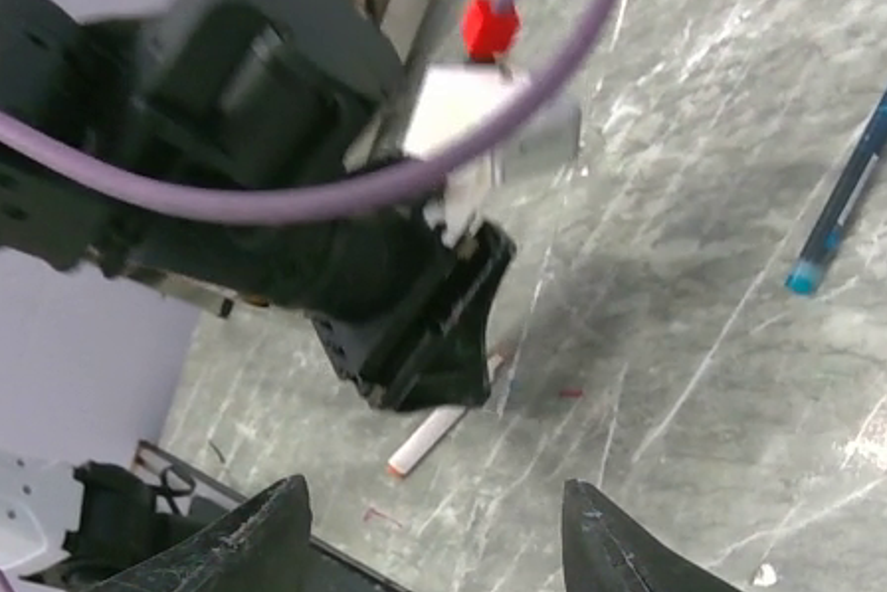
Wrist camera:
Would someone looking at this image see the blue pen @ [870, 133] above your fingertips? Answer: yep
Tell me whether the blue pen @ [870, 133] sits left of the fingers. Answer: nope
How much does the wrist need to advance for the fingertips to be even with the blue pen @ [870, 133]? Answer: 19.9 centimeters
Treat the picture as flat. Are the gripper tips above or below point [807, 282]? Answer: below
